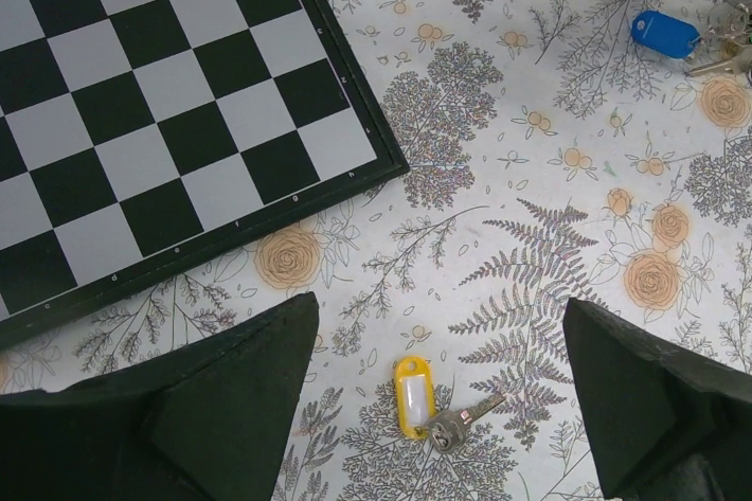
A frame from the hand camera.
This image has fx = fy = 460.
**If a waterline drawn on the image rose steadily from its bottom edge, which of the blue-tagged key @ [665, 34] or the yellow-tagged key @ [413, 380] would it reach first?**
the yellow-tagged key

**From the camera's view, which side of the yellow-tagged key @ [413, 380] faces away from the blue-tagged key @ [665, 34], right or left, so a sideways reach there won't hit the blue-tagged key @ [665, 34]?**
left

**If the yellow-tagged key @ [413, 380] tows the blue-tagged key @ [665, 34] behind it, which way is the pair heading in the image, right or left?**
left

